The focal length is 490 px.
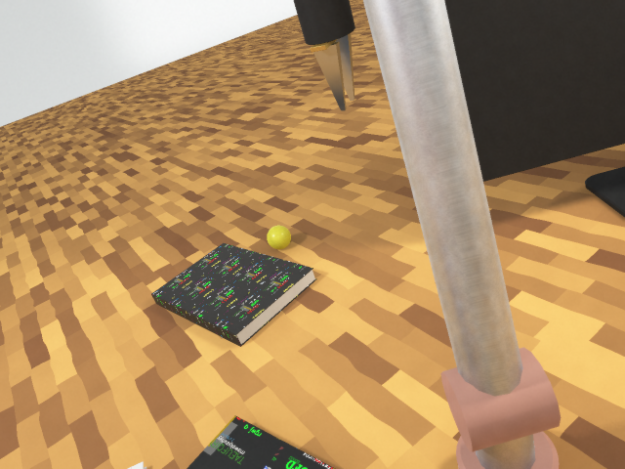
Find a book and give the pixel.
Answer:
(234, 291)

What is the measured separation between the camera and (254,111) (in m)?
1.860

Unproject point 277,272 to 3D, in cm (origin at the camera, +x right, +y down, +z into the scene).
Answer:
(-5.4, 5.9, 76.9)

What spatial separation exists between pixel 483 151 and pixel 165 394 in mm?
527

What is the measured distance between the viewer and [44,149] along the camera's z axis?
2.445 metres

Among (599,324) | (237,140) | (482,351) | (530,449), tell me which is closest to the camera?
(482,351)

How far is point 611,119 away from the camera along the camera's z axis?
25.32 inches

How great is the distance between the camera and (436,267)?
0.333 metres

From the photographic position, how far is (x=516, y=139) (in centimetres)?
65.2

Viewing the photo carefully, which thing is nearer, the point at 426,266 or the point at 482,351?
the point at 482,351

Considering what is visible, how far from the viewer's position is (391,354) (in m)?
0.580

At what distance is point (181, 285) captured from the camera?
2.688 feet

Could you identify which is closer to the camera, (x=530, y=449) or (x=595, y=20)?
(x=530, y=449)

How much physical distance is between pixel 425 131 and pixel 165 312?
0.624 metres

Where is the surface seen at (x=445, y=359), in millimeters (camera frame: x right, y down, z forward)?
(149, 140, 550)

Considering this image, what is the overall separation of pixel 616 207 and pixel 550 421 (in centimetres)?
46.1

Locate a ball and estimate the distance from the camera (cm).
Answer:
(278, 237), 84.9 cm

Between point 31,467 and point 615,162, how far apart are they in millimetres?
951

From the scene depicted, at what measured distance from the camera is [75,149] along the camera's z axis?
2234 millimetres
